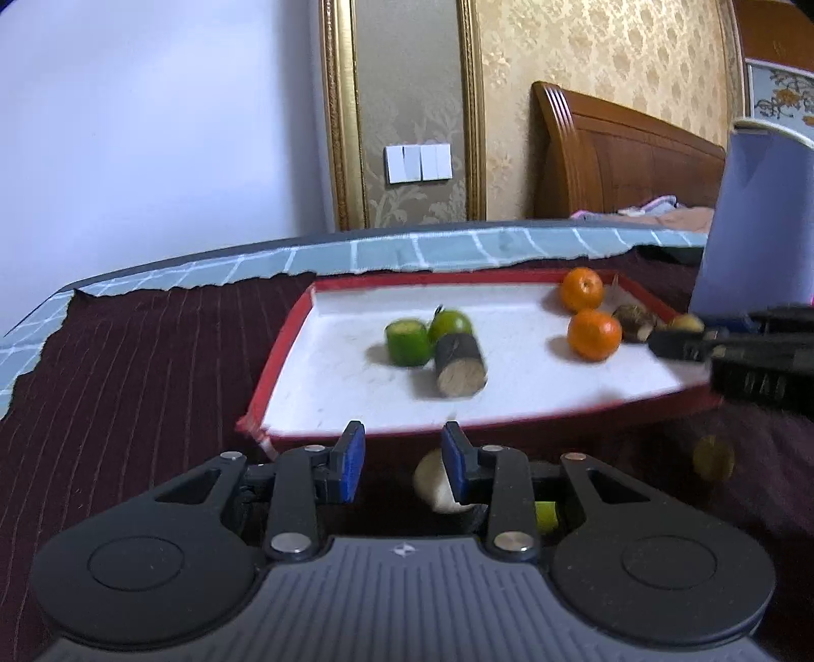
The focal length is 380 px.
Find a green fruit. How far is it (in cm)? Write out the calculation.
Position in the image: (447, 320)
Opposite edges: (429, 327), (467, 317)
Size in pixels = sqrt((467 - 429)^2 + (327 - 317)^2) = 39 px
Physical size: about 2.9 cm
Distance from the camera = focal length * physical size / size in pixels = 380 * 2.9 / 39 = 28.3 cm
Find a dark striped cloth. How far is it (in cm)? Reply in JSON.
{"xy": [142, 385], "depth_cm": 27.3}
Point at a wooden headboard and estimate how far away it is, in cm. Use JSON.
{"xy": [609, 157], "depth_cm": 104.1}
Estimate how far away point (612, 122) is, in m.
1.03
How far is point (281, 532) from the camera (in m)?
0.06
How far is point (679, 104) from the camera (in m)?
1.24
